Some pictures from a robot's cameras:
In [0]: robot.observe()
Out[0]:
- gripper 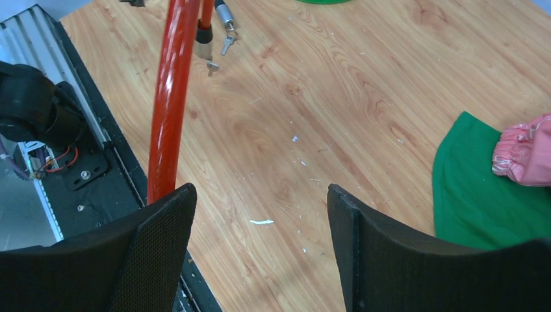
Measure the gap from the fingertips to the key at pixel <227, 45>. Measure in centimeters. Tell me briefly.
Approximately 41.6 centimetres.
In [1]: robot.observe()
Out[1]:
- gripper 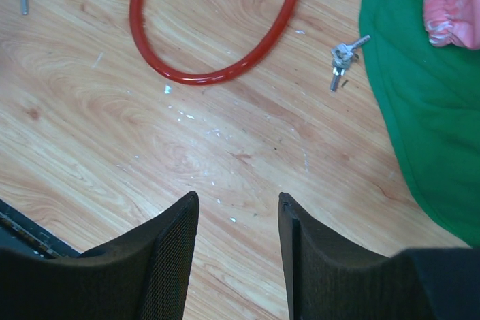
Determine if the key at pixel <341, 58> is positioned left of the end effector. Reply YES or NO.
NO
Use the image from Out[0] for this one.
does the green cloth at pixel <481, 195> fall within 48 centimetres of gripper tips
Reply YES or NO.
YES
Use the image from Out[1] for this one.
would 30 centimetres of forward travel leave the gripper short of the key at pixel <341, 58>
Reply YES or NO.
NO
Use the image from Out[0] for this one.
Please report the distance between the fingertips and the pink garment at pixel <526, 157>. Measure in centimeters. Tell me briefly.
Around 38.0 centimetres to the pink garment at pixel <526, 157>.
